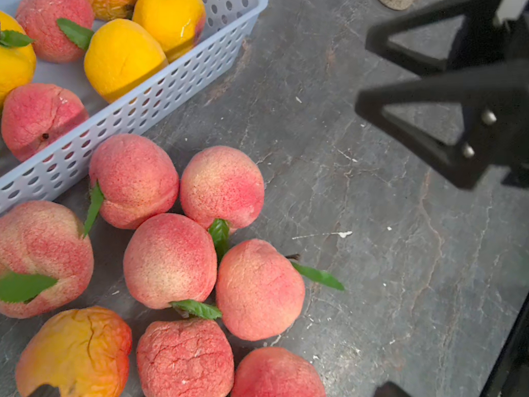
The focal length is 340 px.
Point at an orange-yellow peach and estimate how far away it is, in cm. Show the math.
Pixel: (73, 360)
Endpoints: (35, 335), (124, 386)
Apparent span = √((124 − 35)² + (386 − 335)²) = 103 px
True span ≈ 6.3 cm
Distance from the camera = focal length × true span ÷ apparent span = 340 × 6.3 ÷ 103 = 20.8 cm
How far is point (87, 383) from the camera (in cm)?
20.3
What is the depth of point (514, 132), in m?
0.167
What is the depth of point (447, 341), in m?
0.338
